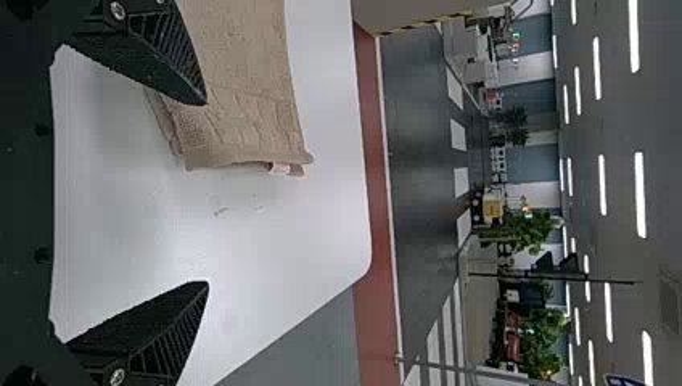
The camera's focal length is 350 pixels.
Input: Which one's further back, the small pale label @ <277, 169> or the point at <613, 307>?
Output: point at <613, 307>
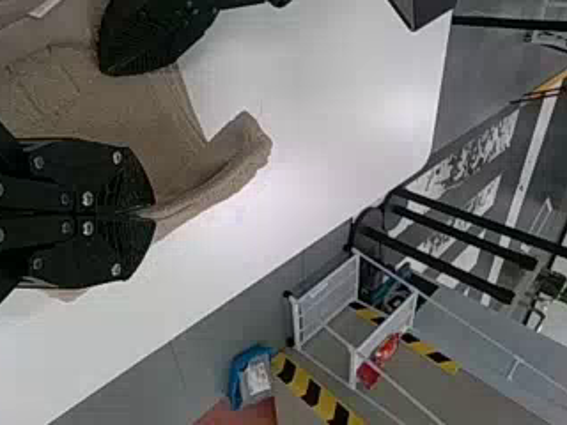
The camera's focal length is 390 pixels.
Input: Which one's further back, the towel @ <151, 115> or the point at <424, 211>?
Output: point at <424, 211>
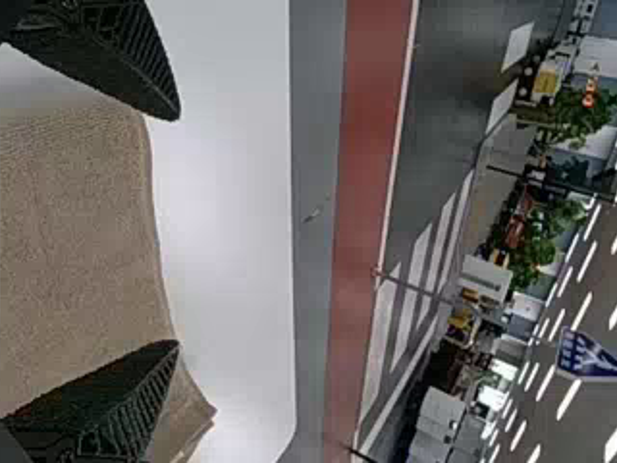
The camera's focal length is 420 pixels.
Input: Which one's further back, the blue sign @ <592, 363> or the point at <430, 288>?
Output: point at <430, 288>
